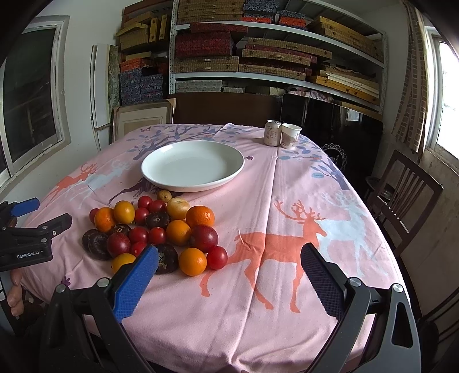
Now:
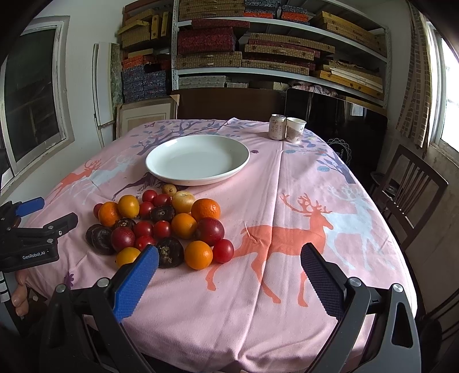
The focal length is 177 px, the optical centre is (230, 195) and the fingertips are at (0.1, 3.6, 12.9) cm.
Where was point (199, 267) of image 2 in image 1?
[193, 274]
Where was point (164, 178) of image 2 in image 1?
[159, 184]
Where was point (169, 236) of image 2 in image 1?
[163, 243]
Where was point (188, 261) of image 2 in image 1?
[182, 267]
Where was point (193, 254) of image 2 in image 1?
[187, 261]
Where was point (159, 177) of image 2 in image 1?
[154, 183]
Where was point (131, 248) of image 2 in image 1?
[127, 254]
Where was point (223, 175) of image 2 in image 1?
[217, 181]
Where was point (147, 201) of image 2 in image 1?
[142, 207]
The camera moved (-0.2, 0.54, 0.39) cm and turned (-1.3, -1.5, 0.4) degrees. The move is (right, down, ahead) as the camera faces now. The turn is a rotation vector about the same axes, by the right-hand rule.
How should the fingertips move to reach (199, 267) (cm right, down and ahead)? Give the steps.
Same point in image 1: (193, 274)
Lens distortion: small
Without the rotation = (193, 274) rotated by (1.3, 1.5, -0.4) degrees = (199, 269)
Shift in y = 269 − 267 = 2 px, too small to triangulate
Estimated depth ≈ 20.1 cm
Right of the camera ≈ -3.9 cm
Down from the camera ≈ 8.8 cm
From the fingertips = (right, down, depth) − fingertips = (-3.9, 8.8, 20.1) − (0.1, 3.6, 12.9) = (-4.0, 5.2, 7.2) cm
Would closing now pinch that exact spot? no
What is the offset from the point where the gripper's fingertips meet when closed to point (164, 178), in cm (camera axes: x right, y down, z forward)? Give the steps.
Same point in image 1: (159, 184)
Lens distortion: small
Without the rotation = (159, 184) rotated by (1.3, 1.5, -0.4) degrees = (164, 181)
Shift in y = 181 − 178 = 3 px, too small to triangulate
Estimated depth ≈ 32.9 cm
Right of the camera ≈ -13.0 cm
Down from the camera ≈ -3.4 cm
From the fingertips = (right, down, depth) − fingertips = (-13.0, -3.4, 32.9) − (0.1, 3.6, 12.9) = (-13.1, -7.0, 20.0) cm
Would closing now pinch that exact spot? no
